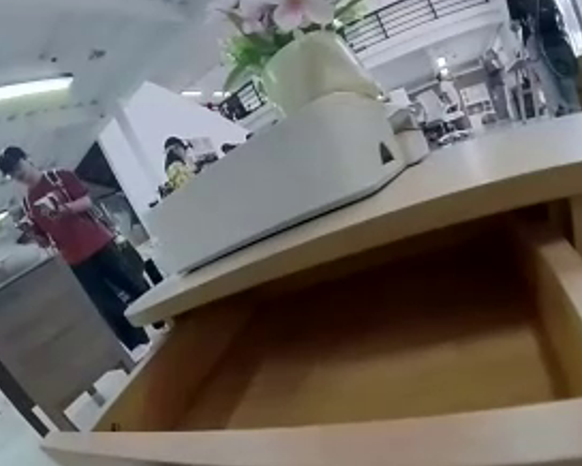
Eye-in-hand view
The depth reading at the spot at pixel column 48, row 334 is one thousand one hundred forty-seven millimetres.
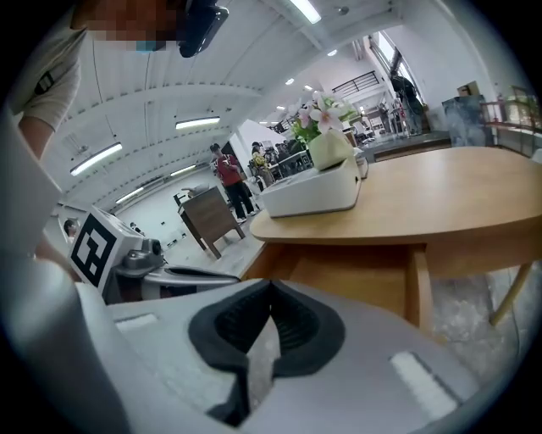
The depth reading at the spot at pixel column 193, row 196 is one thousand three hundred fifty-seven millimetres.
